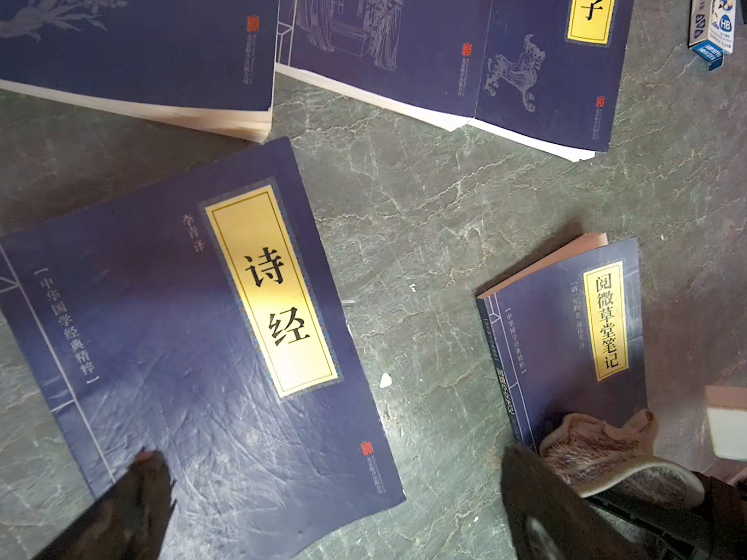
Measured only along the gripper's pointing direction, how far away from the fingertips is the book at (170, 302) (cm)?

Looks like 6.6 centimeters.

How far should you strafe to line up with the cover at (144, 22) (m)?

Maybe 0.085 meters left.

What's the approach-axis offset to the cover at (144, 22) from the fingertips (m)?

0.125 meters or so.

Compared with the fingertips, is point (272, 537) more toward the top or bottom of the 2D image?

Point (272, 537) is nearer the bottom of the 2D image than the fingertips.

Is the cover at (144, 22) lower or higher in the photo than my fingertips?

The cover at (144, 22) is higher in the photo.

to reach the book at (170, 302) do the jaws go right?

no

